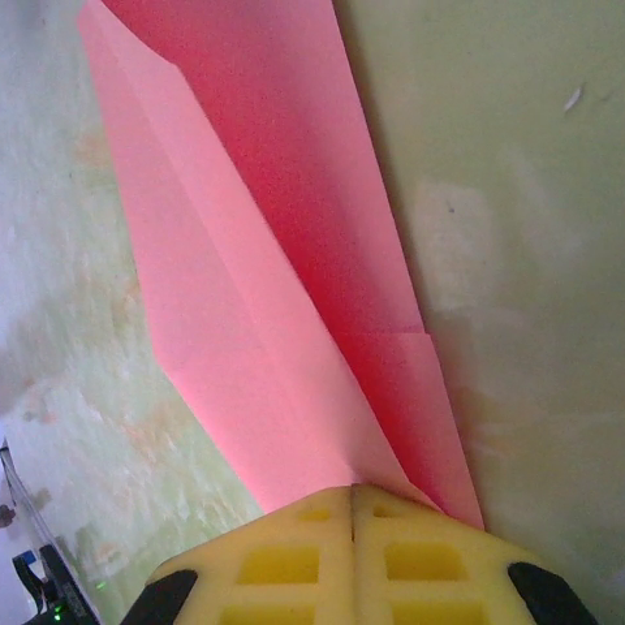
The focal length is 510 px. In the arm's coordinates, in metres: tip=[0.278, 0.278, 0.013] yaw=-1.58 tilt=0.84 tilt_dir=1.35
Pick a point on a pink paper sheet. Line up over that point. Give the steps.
Pink paper sheet: at (275, 279)
Going straight down, the gripper lands at: (365, 504)
Offset right in the image: about -0.018 m
Offset up in the image: about 0.042 m
Image right, in the arm's axes = (cos(yaw), sin(yaw)) = (cos(-1.58), sin(-1.58)) = (-0.009, -1.000)
Image up, in the arm's axes = (-sin(yaw), cos(yaw)) = (1.000, -0.009)
Move = offset right * image right + offset up * image up = -0.018 * (-0.009, -1.000) + 0.042 * (1.000, -0.009) = (0.042, 0.018) m
Target = tip + move = (0.278, 0.278) + (0.042, 0.018) = (0.320, 0.296) m
Length of the move = sqrt(0.042^2 + 0.018^2) = 0.046 m
Lined up already (within 0.02 m)? 0.046 >= 0.02, so no
